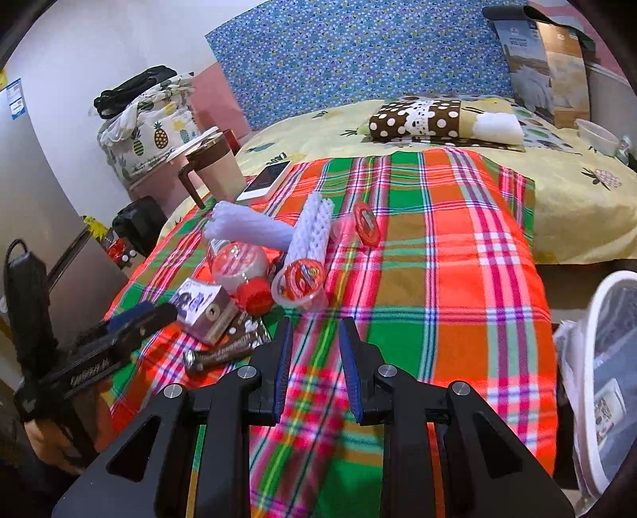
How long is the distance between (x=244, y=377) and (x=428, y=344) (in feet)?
0.443

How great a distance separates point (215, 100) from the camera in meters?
1.262

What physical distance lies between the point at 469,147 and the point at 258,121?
1.287 metres

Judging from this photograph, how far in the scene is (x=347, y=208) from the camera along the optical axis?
1.014 feet

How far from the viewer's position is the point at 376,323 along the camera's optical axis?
0.183m

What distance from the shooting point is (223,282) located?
0.226 metres

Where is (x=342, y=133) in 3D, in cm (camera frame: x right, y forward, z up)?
(11.9, 84.0, 50.2)

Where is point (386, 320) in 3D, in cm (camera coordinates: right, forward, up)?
(5.9, 18.2, -4.3)

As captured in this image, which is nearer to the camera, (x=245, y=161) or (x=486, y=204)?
(x=486, y=204)

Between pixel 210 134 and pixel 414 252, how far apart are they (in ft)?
4.050

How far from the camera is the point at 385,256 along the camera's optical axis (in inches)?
9.00

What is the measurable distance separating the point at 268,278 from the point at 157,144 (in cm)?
106.3

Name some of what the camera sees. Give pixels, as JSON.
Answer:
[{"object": "white bin", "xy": [605, 358]}]

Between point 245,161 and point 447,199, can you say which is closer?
point 447,199

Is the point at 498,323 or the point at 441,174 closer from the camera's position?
the point at 498,323

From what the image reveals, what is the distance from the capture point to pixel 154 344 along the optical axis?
24.4cm

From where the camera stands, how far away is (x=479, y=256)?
184mm

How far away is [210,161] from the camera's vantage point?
15.68 inches
